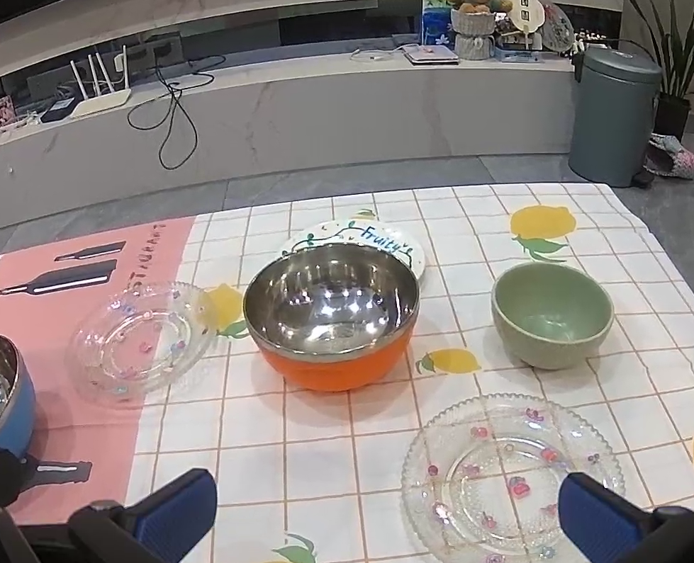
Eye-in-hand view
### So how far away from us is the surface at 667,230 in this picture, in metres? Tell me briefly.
It's roughly 1.23m from the lens.

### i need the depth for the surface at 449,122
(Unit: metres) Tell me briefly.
Depth: 1.52m.

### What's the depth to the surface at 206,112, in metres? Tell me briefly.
I'd say 1.44m.

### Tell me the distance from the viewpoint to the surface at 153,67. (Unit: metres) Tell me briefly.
About 1.53m.

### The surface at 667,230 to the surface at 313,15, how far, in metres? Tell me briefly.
Just about 1.24m.

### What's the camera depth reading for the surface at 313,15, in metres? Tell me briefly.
I'd estimate 1.57m.

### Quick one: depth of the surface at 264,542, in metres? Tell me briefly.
I'd say 0.30m.

